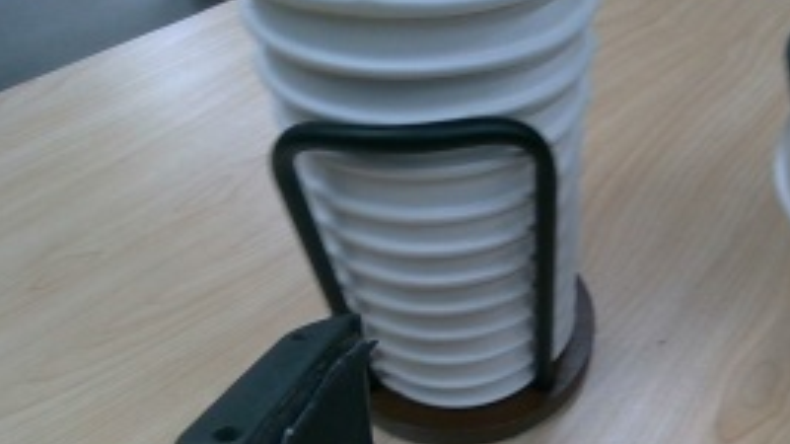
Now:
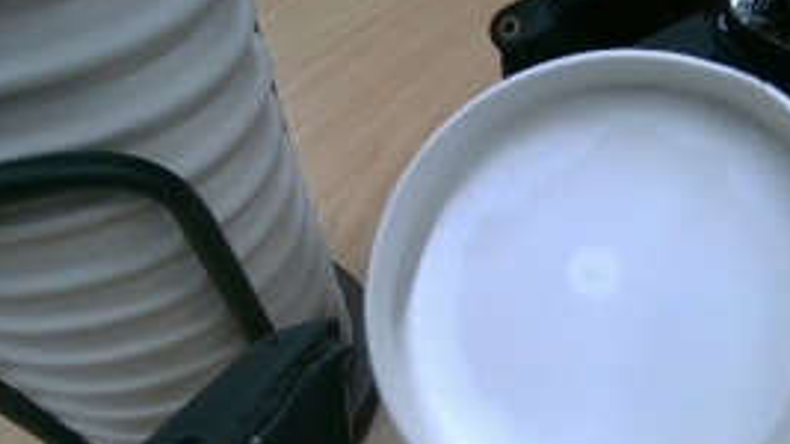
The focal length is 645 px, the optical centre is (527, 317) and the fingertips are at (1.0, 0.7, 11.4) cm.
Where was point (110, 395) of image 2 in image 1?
[423, 316]
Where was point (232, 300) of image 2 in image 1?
[542, 247]
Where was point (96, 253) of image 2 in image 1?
[466, 196]
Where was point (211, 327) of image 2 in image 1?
[513, 270]
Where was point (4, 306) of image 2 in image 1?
[387, 228]
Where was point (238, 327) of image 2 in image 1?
[532, 272]
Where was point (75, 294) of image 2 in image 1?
[438, 227]
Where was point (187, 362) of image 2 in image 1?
[487, 297]
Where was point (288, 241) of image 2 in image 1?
[567, 217]
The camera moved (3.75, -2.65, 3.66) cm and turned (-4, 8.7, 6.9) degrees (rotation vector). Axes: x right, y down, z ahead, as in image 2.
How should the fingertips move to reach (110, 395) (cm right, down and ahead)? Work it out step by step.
Match in image 1: (423, 316)
Lens distortion: small
With the camera's turn undone = (423, 316) rotated by (4, -8.7, -6.9) degrees = (317, 289)
Parallax in x = 317 - 110 = 207 px
Pixels from centre = 317 - 527 = -210 px
Depth = (focal length * move right - pixels from centre * move ahead) / parallax = (645 * 3.75 - (-210) * 3.66) / 207 = (2418.75 - (-768.6)) / 207 = 3187.35 / 207 = 15.4 cm
Right of the camera = (x - centre x) * depth / focal length = (110 - 527) * 15.4 / 645 = -10.0 cm
Down from the camera = (y - centre y) * depth / focal length = (395 - 317) * 15.4 / 645 = 1.9 cm
Offset = (right, down, depth) - fingertips = (-10.0, 1.9, 15.4) - (1.0, 0.7, 11.4) = (-11.0, 1.2, 4.0) cm
Is that point where the fingertips would close? no
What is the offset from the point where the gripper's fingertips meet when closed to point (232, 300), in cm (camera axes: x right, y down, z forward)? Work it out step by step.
Match in image 1: (542, 247)
Lens distortion: small
With the camera's turn undone = (542, 247) rotated by (4, -8.7, -6.9) degrees = (432, 205)
Parallax in x = 432 - 232 = 200 px
Pixels from centre = 432 - 527 = -95 px
Depth = (focal length * move right - pixels from centre * move ahead) / parallax = (645 * 3.75 - (-95) * 3.66) / 200 = (2418.75 - (-347.7)) / 200 = 2766.45 / 200 = 13.8 cm
Right of the camera = (x - centre x) * depth / focal length = (232 - 527) * 13.8 / 645 = -6.3 cm
Down from the camera = (y - centre y) * depth / focal length = (300 - 317) * 13.8 / 645 = -0.4 cm
Offset = (right, down, depth) - fingertips = (-6.3, -0.4, 13.8) - (1.0, 0.7, 11.4) = (-7.3, -1.1, 2.4) cm
Is that point where the fingertips would close? no
